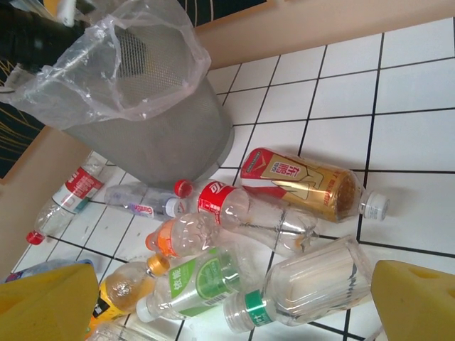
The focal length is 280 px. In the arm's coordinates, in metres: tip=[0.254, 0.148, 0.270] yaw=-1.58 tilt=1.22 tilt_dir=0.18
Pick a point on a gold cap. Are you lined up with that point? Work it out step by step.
Gold cap: pixel (158, 266)
Spot straight below the gripper: below the picture
Offset right in the picture ≈ -0.222 m
Offset up in the picture ≈ 0.125 m
Picture right, in the arm's axes = (cos(yaw), sin(yaw)) = (cos(-1.58), sin(-1.58)) = (-0.009, -1.000)
Picture up, in the arm's axes = (-sin(yaw), cos(yaw)) = (1.000, -0.009)
Move = offset right * picture right + offset up * picture up = -0.222 * (-0.009, -1.000) + 0.125 * (1.000, -0.009) = (0.127, 0.221) m
Target = tip + move = (0.254, 0.148) + (0.127, 0.221) = (0.381, 0.369) m
Distance to move = sqrt(0.127^2 + 0.221^2) = 0.255 m
Lined up (within 0.02 m)? 0.255 >= 0.02, so no
